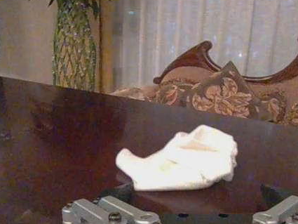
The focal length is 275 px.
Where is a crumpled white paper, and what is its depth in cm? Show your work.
Pixel: (180, 159)
Endpoints: (130, 177), (237, 146)
Size in the image = √((237 − 130)² + (177 − 146)²) = 111 px
True size ≈ 9.8 cm
Distance = focal length × true size ÷ size in the image = 275 × 9.8 ÷ 111 = 24.3 cm
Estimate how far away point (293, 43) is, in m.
2.071
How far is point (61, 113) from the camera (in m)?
0.408
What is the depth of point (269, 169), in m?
0.271
